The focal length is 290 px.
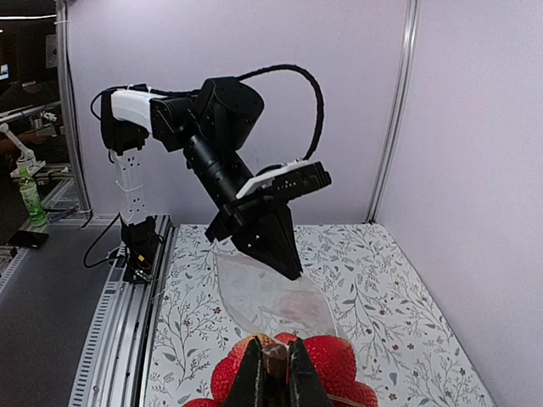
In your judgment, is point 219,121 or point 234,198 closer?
point 219,121

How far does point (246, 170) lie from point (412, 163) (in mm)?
661

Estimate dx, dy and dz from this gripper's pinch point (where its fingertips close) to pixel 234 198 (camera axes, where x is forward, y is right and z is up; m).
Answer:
(0.227, -0.044, 0.055)

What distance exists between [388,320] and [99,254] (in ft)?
2.632

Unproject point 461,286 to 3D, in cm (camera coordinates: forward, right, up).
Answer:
(58.9, 46.7, -20.9)

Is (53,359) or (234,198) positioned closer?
(234,198)

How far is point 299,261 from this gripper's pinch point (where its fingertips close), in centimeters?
22.6

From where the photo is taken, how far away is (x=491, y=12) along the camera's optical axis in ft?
1.389

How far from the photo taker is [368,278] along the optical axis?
75.2cm

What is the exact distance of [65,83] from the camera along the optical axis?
0.645 m

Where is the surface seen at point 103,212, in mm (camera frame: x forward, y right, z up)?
(890, -591, -38)

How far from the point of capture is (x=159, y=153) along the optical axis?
83.5 centimetres

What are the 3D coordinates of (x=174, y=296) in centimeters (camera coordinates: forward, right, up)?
(64.4, -23.7, -22.8)

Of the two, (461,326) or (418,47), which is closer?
(461,326)

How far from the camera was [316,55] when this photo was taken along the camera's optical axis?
2.461 feet

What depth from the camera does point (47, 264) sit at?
65.3 cm

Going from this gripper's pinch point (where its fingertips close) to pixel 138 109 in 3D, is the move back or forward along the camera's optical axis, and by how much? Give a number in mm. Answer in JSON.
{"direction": "forward", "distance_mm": 311}

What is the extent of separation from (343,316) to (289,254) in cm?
41.6

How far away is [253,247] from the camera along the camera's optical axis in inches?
13.00

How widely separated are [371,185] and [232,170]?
782mm

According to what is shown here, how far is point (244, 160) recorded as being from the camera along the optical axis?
2.897ft

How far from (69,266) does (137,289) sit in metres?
0.241

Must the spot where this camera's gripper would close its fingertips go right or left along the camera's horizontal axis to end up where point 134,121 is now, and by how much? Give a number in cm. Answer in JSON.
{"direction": "left", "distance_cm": 22.9}

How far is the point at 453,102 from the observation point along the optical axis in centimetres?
61.3

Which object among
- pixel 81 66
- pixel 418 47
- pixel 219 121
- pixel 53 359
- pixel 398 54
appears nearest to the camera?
pixel 219 121

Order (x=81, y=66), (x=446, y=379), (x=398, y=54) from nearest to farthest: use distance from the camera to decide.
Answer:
(x=446, y=379)
(x=81, y=66)
(x=398, y=54)

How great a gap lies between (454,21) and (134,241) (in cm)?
99.5
